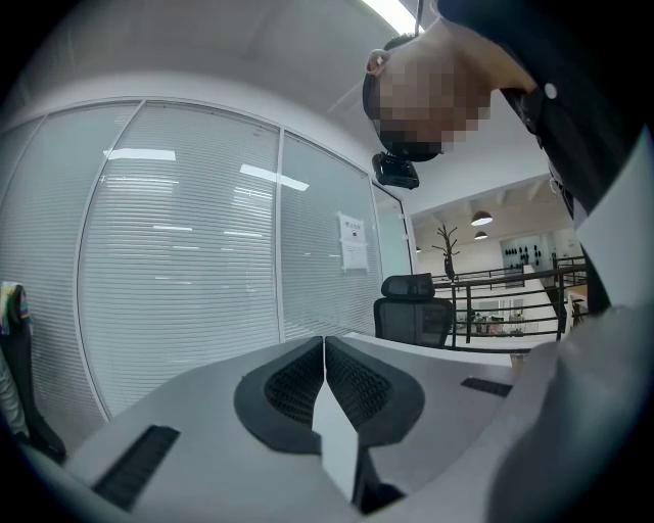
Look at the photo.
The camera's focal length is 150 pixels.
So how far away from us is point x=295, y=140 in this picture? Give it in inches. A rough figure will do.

roughly 41 in

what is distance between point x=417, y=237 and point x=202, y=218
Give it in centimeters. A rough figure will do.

roughly 442 cm

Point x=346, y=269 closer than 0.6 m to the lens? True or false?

false

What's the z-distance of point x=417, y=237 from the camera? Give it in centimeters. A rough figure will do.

roughly 377 cm

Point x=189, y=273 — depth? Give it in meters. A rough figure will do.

roughly 0.56 m

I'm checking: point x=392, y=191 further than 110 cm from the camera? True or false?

true

